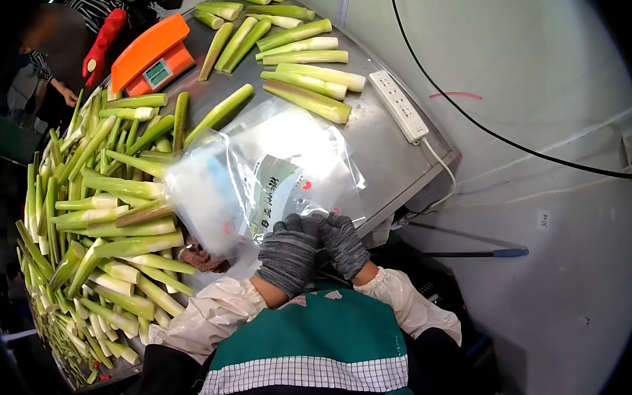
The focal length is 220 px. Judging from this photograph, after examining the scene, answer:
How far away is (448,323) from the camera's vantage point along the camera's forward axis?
0.28 meters

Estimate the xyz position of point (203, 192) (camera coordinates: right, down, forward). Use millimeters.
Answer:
(-228, -11, 414)

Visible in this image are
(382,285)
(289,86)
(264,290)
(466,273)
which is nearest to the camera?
(264,290)

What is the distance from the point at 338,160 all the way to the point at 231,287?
0.34 m

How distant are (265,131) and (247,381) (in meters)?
0.47

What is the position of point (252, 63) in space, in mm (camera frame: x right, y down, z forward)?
(-182, -389, 543)

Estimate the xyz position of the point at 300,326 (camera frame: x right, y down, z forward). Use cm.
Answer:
(-1.7, 13.7, 20.9)

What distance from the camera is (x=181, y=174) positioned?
39.8cm

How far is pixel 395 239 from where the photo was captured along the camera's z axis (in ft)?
4.28

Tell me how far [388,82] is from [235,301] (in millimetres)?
585

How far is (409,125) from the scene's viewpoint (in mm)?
490

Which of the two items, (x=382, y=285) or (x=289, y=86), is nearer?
(x=382, y=285)

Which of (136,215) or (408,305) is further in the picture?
(136,215)

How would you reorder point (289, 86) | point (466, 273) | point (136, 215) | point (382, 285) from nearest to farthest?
point (382, 285)
point (136, 215)
point (289, 86)
point (466, 273)

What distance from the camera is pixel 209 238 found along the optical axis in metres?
0.41

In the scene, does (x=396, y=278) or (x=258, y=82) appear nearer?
(x=396, y=278)

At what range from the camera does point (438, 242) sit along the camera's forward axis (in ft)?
2.87

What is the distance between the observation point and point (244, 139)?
0.47m

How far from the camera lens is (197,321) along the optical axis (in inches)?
9.34

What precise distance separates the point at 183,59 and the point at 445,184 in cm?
91.7

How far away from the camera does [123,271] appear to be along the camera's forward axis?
361mm

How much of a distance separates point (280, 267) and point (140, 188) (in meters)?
0.37

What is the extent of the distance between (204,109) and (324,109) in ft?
1.07
